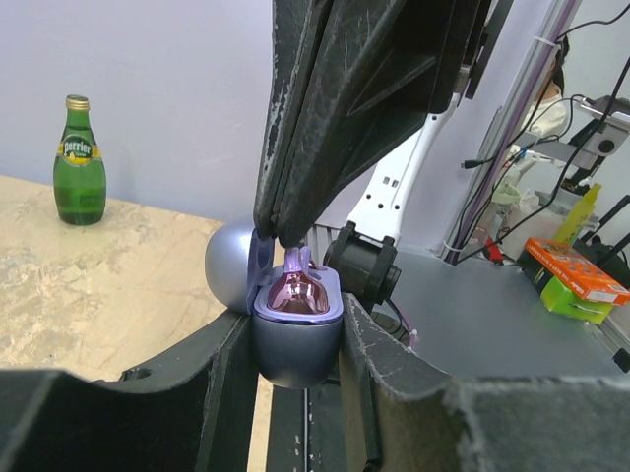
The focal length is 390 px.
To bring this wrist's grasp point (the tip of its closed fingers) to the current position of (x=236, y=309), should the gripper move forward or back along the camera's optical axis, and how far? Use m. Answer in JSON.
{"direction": "back", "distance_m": 0.036}

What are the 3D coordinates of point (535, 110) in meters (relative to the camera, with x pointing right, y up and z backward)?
(0.355, 0.213, -0.628)

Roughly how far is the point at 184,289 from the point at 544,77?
0.650m

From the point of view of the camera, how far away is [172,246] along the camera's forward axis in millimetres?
600

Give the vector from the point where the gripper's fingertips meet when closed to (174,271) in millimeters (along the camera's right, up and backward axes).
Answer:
(-201, -22, -399)

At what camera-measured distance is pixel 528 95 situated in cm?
63.1

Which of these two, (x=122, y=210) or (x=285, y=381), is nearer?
(x=285, y=381)

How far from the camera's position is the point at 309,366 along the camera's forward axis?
10.9cm

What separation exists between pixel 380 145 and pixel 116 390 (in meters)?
0.116

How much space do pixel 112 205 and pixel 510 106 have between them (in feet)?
2.308

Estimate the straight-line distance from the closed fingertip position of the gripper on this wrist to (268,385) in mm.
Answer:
308

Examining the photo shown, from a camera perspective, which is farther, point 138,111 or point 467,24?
point 138,111

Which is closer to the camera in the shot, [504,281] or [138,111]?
[138,111]

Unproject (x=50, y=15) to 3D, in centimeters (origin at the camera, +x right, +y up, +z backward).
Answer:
(-41.9, 34.7, -58.8)

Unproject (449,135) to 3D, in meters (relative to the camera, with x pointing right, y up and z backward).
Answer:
(0.231, 0.188, -0.690)

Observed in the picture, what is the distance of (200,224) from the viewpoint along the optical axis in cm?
67.9

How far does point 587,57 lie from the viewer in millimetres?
671

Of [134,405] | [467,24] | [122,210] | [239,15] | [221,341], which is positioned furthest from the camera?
[122,210]

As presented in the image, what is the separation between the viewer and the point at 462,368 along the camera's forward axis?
1.683ft

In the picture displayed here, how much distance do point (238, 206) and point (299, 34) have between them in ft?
2.184

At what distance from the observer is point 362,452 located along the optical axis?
3.24 inches

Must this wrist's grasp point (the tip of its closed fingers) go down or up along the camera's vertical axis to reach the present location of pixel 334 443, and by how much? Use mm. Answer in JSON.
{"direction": "down", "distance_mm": 178}

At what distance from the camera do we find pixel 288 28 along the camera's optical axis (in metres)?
0.101

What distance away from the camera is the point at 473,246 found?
0.799 m

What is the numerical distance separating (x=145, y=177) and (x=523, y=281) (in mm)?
779

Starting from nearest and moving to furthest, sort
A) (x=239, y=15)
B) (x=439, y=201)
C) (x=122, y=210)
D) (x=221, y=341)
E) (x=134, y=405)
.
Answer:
(x=134, y=405)
(x=221, y=341)
(x=239, y=15)
(x=122, y=210)
(x=439, y=201)

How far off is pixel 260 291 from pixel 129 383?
0.187 feet
